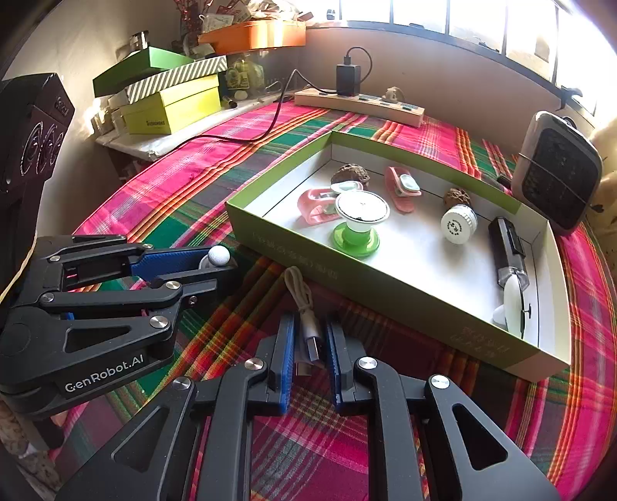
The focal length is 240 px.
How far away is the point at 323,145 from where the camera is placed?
212 millimetres

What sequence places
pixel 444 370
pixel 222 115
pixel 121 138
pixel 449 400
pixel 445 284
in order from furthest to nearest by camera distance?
pixel 121 138 > pixel 222 115 > pixel 445 284 > pixel 444 370 > pixel 449 400

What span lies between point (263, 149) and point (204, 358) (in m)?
0.242

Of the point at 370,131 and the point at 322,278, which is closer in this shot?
the point at 322,278

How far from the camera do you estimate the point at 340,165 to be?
0.229m

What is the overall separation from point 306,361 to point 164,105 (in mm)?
474

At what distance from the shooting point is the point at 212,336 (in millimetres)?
124

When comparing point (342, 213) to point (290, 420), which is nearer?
point (290, 420)

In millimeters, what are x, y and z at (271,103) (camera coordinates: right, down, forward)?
(-79, -349, 446)

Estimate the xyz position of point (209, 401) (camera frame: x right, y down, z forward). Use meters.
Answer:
(-0.031, 0.046, 0.062)

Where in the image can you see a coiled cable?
(305, 308)

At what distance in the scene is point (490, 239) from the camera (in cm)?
16.1

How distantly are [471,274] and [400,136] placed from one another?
0.815 ft

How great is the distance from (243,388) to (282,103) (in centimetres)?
51.8

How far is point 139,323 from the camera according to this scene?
6.6 centimetres

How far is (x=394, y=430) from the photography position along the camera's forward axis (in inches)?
1.87

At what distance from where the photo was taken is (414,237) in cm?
16.5

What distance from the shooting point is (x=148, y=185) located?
0.236 m
